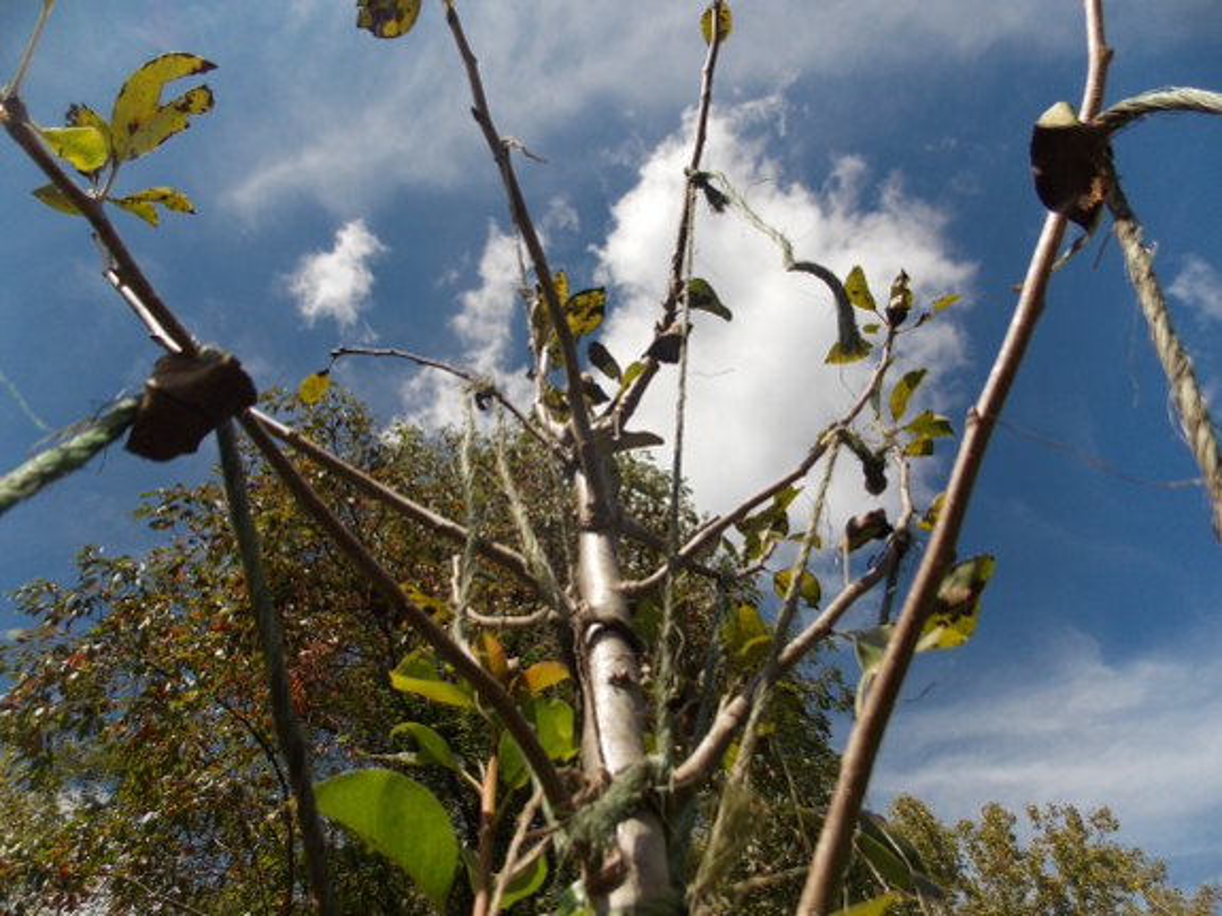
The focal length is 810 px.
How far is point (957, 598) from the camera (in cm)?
59.7
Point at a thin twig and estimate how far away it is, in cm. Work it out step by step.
Position in the image: (417, 617)
Edge pixels: (243, 417), (570, 808)
Size in the image = √((570 − 243)² + (808 − 417)²) = 510 px
Actual size ≈ 28.5 cm
Distance from the camera = focal length × actual size ÷ size in the image = 810 × 28.5 ÷ 510 = 45.3 cm
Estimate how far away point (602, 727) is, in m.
0.58
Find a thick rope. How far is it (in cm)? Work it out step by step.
Position in the image: (277, 672)
Edge pixels: (222, 426), (328, 914)
Size in the image = √((328 − 222)² + (914 − 426)²) = 499 px
Actual size ≈ 24.5 cm
Distance from the camera = focal length × actual size ÷ size in the image = 810 × 24.5 ÷ 499 = 39.8 cm
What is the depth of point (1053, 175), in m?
0.46
